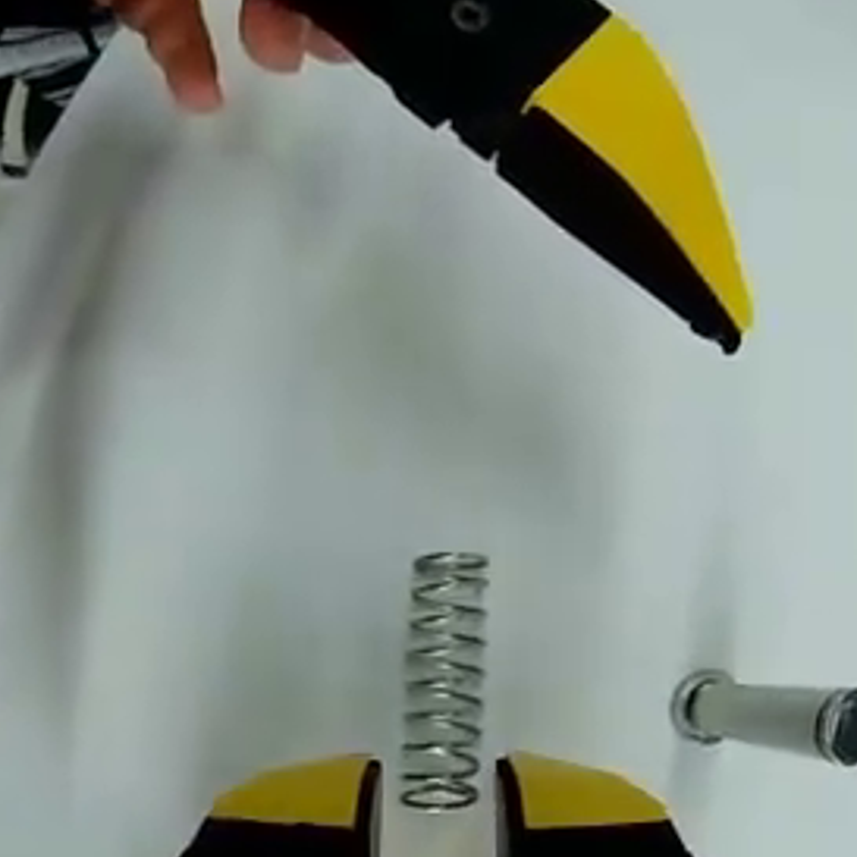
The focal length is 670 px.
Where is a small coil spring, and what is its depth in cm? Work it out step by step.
Location: (447, 579)
Endpoints: (408, 680), (483, 684)
Size in pixels = √((483 − 408)² + (684 − 680)²) = 75 px
Real size ≈ 1.5 cm
Depth = focal length × real size / size in pixels = 670 × 1.5 / 75 = 13.4 cm
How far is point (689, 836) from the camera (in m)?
0.12
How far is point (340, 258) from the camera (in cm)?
16.4
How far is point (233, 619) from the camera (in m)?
0.14
